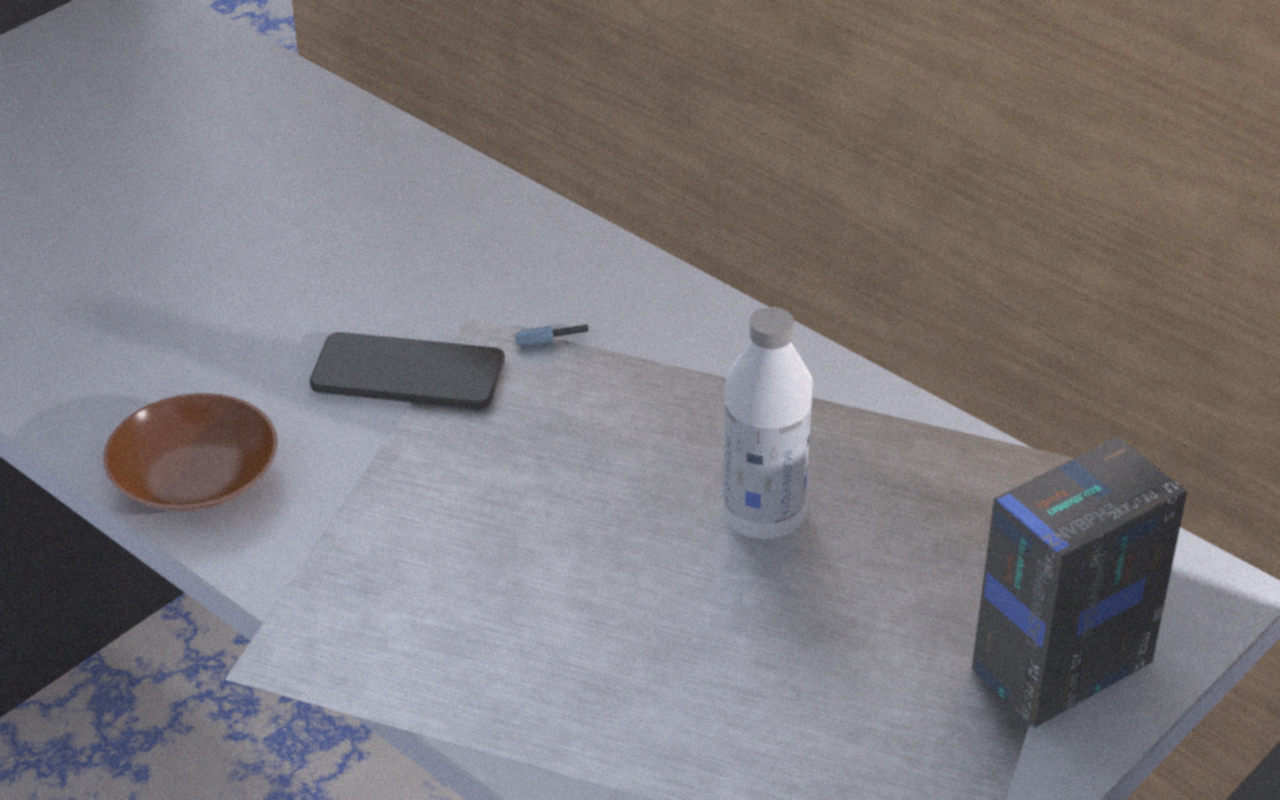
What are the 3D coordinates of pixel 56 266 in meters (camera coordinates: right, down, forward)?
(-0.483, -0.110, 1.938)

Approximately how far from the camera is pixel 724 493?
169.0cm

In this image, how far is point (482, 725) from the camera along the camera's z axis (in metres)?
1.554

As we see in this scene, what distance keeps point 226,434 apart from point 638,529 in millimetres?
325

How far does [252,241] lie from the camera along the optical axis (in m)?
1.964

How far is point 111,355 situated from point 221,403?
135 millimetres

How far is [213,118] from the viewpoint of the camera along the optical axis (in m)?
2.105

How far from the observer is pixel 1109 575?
4.903 ft

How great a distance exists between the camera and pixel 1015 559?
149.3cm

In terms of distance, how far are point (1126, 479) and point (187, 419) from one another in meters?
0.708

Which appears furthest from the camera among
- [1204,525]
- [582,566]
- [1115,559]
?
[1204,525]

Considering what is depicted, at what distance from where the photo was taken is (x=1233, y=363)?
73.09 inches

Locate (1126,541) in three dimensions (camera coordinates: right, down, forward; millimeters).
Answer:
(308, 90, 1483)

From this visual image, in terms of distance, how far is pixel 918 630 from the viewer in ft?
5.313

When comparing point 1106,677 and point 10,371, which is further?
point 10,371

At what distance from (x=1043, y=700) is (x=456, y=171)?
2.526ft

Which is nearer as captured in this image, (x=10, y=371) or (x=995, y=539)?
(x=995, y=539)
